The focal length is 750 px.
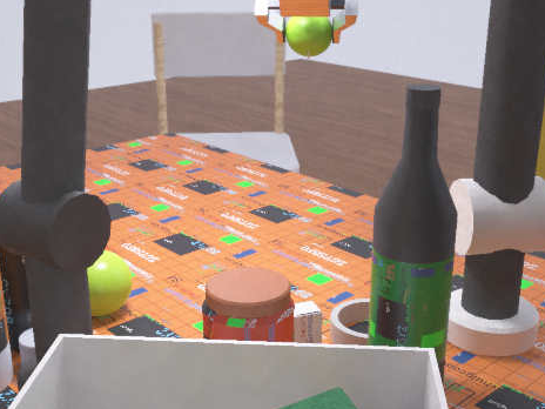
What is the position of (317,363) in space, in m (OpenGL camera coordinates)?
(0.036, -0.126, -0.595)

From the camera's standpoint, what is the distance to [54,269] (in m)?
0.658

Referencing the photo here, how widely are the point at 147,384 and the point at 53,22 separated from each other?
0.997 feet

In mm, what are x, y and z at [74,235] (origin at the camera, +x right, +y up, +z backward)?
(-170, -27, -645)

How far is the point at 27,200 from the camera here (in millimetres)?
644

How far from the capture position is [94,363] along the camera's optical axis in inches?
24.09

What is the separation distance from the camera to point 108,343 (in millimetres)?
604

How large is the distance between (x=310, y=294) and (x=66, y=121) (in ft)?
1.388

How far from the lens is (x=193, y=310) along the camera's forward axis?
0.901 metres

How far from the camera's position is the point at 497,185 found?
2.483 feet

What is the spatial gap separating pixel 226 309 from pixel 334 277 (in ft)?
1.266

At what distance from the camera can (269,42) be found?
7.790 ft

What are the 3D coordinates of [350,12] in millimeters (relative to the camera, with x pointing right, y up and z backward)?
(94, 231, -897)

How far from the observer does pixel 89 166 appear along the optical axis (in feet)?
4.789

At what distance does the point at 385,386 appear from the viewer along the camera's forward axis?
0.597 meters
